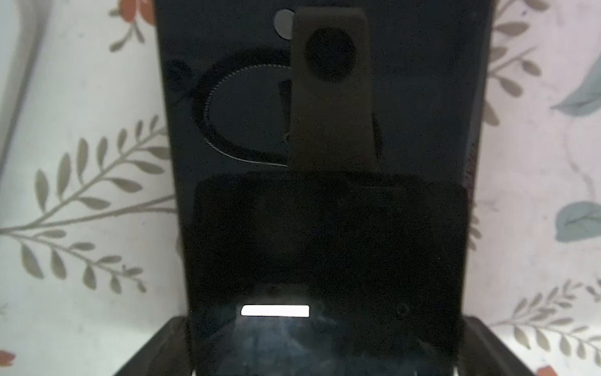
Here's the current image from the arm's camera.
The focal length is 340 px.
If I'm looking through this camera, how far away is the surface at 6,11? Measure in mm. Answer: 72
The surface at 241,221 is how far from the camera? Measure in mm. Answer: 84
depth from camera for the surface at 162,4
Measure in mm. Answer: 70
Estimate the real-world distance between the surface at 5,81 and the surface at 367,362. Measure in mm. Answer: 109
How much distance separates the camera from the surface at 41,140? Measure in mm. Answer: 89
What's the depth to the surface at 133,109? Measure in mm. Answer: 85
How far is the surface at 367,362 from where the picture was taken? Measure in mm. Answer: 95
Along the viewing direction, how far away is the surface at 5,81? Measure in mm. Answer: 79
